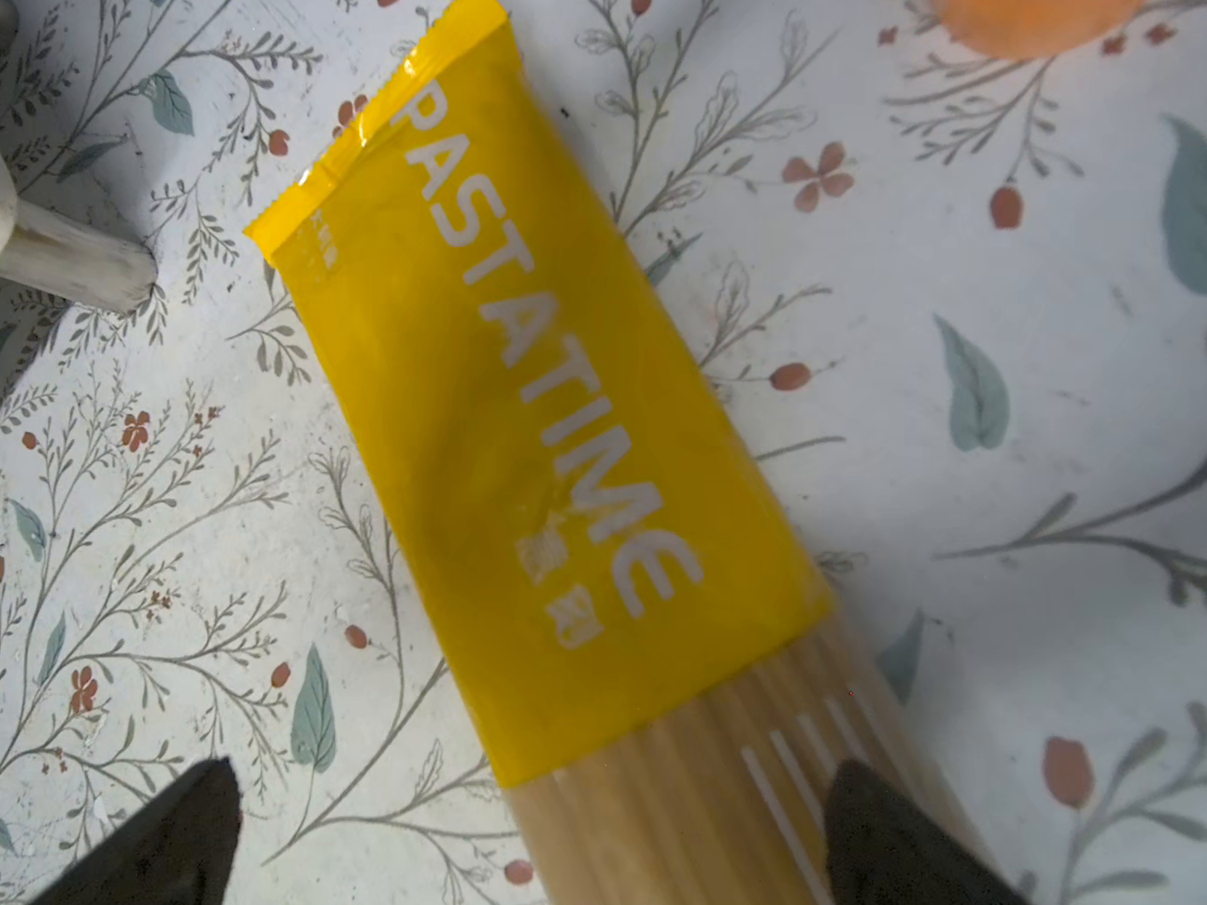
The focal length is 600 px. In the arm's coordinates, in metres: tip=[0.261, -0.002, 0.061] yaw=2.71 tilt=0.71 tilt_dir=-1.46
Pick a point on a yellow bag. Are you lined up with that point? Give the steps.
Yellow bag: at (612, 569)
Where the gripper would land if it went straight down: (568, 752)
Offset right in the image: about 0.010 m
Offset up in the image: about 0.032 m
Image right, in the arm's axes = (cos(yaw), sin(yaw)) = (cos(2.71), sin(2.71)) = (-0.908, 0.418)
Image up, in the arm's axes = (-sin(yaw), cos(yaw)) = (-0.418, -0.908)
Move = offset right * image right + offset up * image up = 0.010 * (-0.908, 0.418) + 0.032 * (-0.418, -0.908) = (-0.022, -0.025) m
Target = tip + move = (0.261, -0.002) + (-0.022, -0.025) = (0.239, -0.027) m
Distance to move = sqrt((-0.022)^2 + (-0.025)^2) = 0.033 m
Lined up (within 0.02 m)? 0.033 >= 0.02, so no
